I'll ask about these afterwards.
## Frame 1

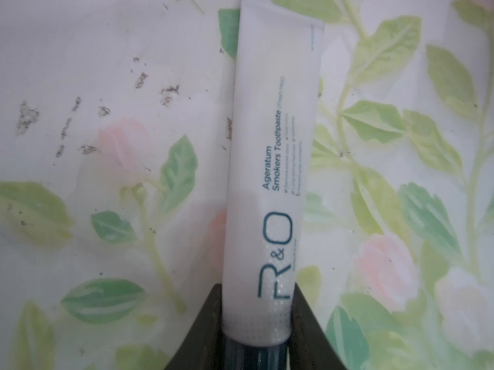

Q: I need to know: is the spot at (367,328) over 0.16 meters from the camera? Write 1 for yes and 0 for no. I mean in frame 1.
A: 0
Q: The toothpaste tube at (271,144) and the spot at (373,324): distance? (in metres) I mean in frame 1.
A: The vector from the toothpaste tube at (271,144) to the spot at (373,324) has a length of 0.098 meters.
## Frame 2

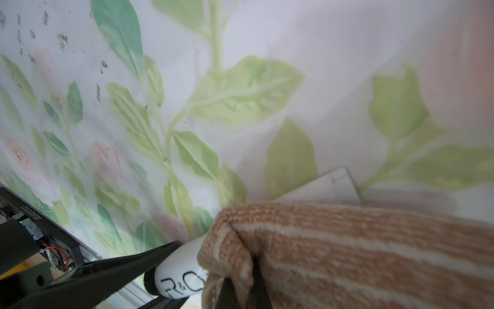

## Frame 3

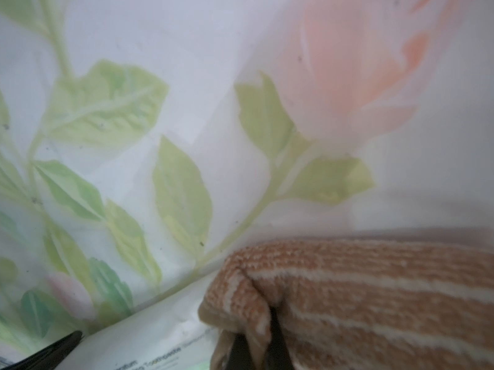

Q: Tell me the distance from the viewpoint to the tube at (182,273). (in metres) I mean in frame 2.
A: Measured from the camera, the tube at (182,273) is 0.115 meters away.
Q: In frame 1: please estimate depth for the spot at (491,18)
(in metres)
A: From the look of it, the spot at (491,18) is 0.109 meters from the camera.
